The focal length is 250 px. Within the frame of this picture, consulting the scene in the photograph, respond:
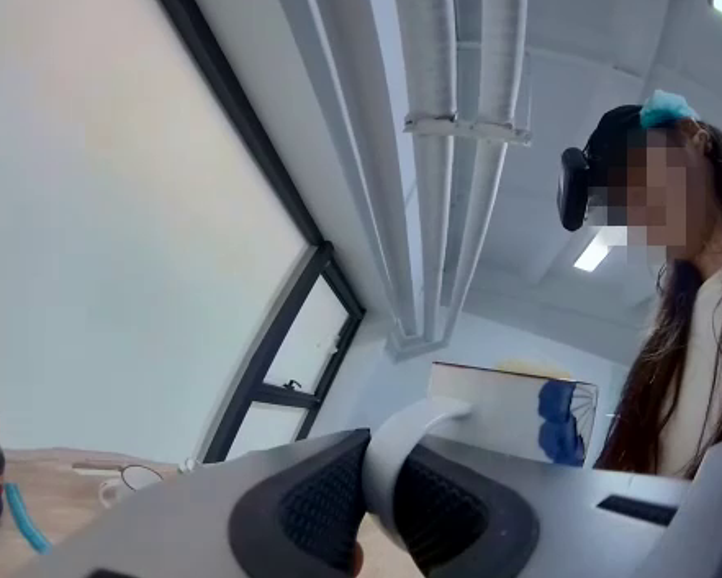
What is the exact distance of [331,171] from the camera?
3.027 feet

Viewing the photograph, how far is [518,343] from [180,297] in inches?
121.01

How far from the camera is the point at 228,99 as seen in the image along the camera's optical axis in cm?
68.6

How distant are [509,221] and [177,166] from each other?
9.304 ft

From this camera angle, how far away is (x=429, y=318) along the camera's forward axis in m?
2.29

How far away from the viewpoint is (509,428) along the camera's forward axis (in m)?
0.09

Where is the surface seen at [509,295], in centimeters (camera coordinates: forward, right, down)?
(283.8, 188.6, 5.9)

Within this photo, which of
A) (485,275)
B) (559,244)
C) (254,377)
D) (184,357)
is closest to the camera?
(184,357)

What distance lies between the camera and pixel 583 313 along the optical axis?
250.9 cm

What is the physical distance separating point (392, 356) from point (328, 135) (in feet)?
7.85

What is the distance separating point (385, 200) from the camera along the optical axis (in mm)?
1240

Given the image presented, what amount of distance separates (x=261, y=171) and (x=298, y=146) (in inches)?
8.18

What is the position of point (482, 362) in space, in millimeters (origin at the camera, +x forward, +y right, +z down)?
(2507, 1356, 814)

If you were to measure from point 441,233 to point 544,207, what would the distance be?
166.2cm

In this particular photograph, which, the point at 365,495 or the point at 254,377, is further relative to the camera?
the point at 254,377

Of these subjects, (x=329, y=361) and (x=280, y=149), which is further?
(x=329, y=361)

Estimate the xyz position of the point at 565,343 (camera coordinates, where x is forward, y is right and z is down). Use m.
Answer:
(2.386, 2.450, 0.608)

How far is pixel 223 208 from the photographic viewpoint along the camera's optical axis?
0.86 m

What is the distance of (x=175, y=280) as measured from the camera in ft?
2.47

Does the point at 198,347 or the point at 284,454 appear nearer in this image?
the point at 284,454

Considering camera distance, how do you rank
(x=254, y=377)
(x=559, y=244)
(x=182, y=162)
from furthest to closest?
(x=559, y=244), (x=254, y=377), (x=182, y=162)

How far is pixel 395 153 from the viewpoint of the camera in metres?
0.98

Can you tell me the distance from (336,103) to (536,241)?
265.7 cm
